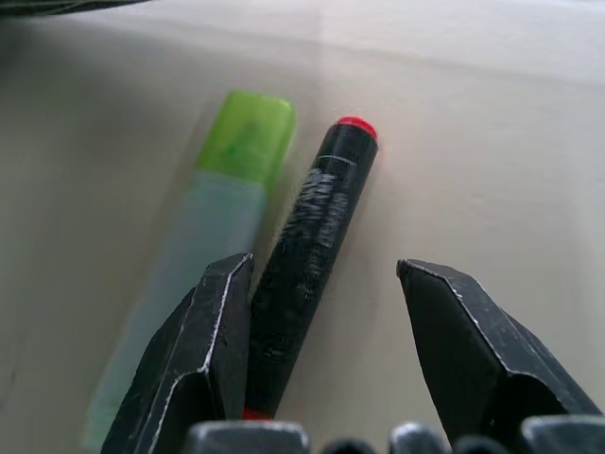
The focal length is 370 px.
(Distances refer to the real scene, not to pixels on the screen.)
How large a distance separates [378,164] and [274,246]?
0.163 ft

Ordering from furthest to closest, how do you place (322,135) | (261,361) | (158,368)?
(322,135)
(261,361)
(158,368)

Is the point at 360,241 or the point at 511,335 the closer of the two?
the point at 511,335

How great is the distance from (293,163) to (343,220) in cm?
3.4

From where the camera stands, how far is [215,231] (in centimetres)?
11.4

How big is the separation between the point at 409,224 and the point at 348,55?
8.2cm

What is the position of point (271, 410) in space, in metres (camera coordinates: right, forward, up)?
(-0.007, 0.094, -0.046)

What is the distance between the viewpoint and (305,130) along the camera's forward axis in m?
0.144

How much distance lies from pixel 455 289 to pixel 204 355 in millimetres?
49

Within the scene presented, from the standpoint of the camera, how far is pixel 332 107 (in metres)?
0.148

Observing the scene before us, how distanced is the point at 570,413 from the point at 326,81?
136 mm

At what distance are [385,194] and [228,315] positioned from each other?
0.081 m

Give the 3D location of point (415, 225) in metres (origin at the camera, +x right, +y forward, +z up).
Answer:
(0.040, 0.127, 0.000)

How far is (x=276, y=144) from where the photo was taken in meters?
0.126

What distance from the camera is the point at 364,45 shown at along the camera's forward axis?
0.162 meters

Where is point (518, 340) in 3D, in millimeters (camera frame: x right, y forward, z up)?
(38, 63, -19)

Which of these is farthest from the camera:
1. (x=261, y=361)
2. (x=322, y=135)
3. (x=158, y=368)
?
(x=322, y=135)

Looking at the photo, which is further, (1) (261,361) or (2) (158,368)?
(1) (261,361)

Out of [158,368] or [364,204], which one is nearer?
[158,368]

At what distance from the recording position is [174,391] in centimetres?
5.6

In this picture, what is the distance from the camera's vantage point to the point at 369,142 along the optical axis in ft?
0.417

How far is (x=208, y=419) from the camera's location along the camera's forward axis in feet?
0.197

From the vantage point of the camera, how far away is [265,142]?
0.409 ft
